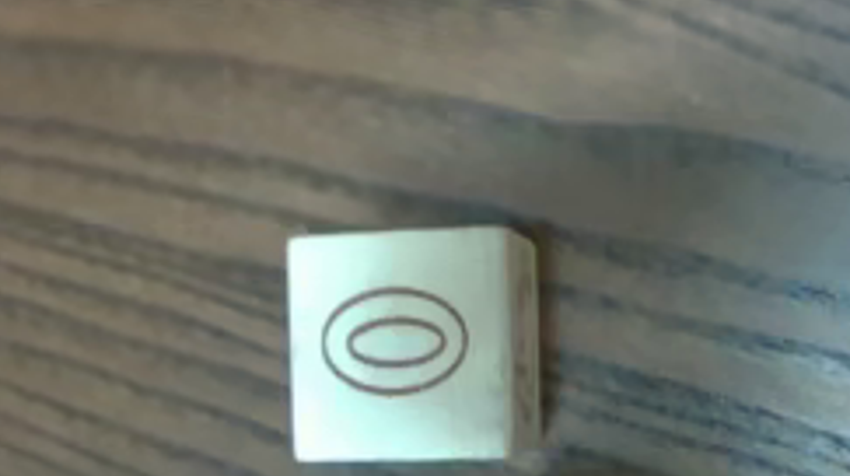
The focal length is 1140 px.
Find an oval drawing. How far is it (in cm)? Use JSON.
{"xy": [383, 316], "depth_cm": 14.9}
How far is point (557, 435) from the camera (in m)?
0.175
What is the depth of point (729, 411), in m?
0.170
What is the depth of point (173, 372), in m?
0.188
